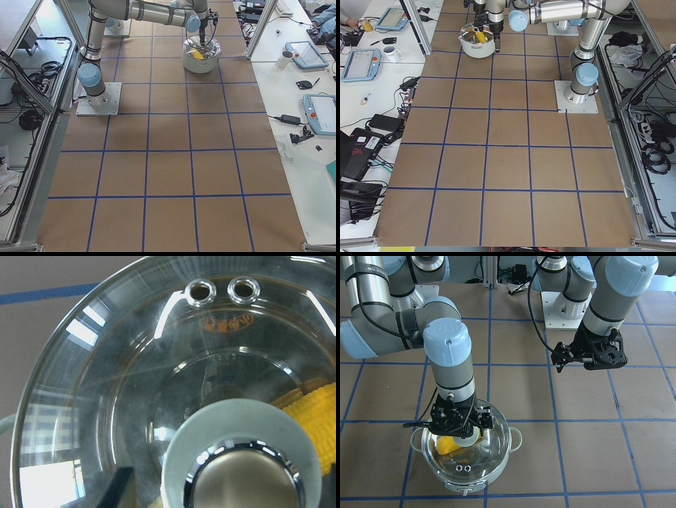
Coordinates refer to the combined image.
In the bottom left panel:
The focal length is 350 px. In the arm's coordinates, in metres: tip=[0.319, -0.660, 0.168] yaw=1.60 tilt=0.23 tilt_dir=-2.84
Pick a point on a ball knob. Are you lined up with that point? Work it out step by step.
Ball knob: pixel (245, 493)
Where the gripper would land: (230, 474)
Gap right in the image ≈ 0.005 m
Gap up in the image ≈ 0.003 m
Image right, in the arm's axes = (cos(yaw), sin(yaw)) = (cos(1.60), sin(1.60)) = (-0.029, 1.000)
Image up, in the arm's axes = (-sin(yaw), cos(yaw)) = (-1.000, -0.029)
Move = gap right * image right + gap up * image up = 0.005 * (-0.029, 1.000) + 0.003 * (-1.000, -0.029) = (-0.003, 0.005) m
New position = tip + move = (0.319, -0.660) + (-0.003, 0.005) = (0.316, -0.655) m
Distance to move = sqrt((-0.003)^2 + 0.005^2) = 0.006 m
Lined up (within 0.02 m)? 0.006 < 0.02, so yes
